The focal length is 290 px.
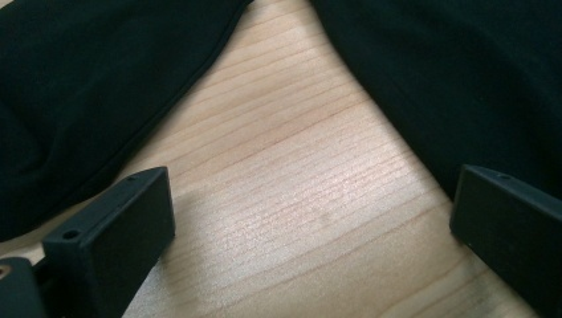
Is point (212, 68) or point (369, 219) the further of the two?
point (212, 68)

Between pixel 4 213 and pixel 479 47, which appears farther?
pixel 479 47

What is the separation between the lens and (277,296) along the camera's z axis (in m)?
0.088

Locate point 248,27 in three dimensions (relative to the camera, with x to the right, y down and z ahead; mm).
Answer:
(-16, -65, 141)

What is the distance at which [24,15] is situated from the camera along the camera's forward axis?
5.50 inches

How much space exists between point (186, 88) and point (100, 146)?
0.133 feet

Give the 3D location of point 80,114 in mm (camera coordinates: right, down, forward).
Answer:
(-80, -18, 113)

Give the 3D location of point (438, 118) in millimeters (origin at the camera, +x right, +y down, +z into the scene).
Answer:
(63, -16, 115)

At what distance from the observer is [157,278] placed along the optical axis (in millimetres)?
91

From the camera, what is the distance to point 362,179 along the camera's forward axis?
0.105 metres

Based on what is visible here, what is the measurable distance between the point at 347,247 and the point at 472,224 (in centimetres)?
3.6

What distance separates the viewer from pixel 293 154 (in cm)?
11.0

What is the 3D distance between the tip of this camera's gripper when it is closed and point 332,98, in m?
0.036

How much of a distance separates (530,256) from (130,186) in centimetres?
9.5

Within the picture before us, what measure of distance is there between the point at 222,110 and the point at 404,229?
8.3 cm

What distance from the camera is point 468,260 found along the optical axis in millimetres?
92

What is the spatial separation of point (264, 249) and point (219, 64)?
0.277 feet

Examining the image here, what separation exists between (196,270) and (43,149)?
0.254ft

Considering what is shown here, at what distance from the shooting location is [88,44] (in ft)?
0.433

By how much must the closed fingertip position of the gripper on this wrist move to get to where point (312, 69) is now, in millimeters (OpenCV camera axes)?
(4, -47, 15)

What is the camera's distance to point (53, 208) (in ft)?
0.329

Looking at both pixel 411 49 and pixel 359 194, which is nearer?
pixel 359 194

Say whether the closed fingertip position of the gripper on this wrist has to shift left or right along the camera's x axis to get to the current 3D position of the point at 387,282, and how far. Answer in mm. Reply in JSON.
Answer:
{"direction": "right", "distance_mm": 24}

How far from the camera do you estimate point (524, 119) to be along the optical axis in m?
0.109

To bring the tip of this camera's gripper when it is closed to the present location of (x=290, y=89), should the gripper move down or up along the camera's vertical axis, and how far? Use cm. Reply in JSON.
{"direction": "up", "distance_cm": 3.7}
